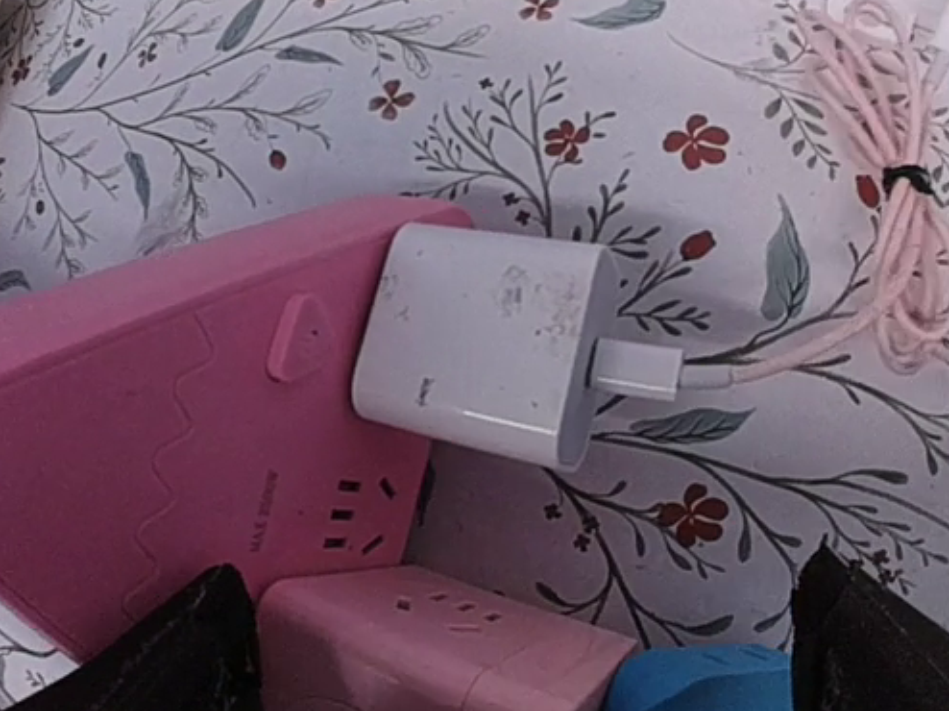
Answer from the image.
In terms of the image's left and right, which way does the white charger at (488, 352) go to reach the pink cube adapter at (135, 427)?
left
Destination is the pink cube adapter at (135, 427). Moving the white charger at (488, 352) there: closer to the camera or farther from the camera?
closer
